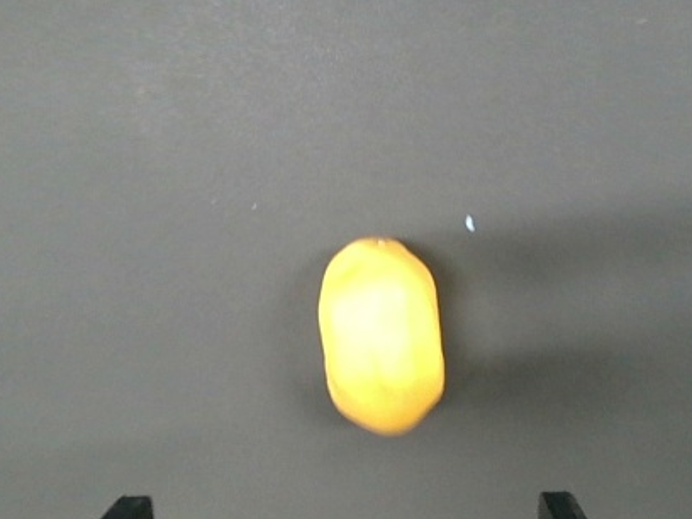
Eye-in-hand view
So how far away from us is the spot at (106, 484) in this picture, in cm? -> 36.6 cm.
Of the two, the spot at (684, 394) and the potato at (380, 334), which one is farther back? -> The spot at (684, 394).
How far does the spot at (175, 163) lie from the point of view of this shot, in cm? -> 33.1 cm.
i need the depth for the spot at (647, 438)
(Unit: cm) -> 33.8 cm.
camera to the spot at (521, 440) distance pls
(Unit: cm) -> 34.3 cm.
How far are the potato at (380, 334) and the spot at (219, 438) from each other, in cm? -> 12.9 cm.
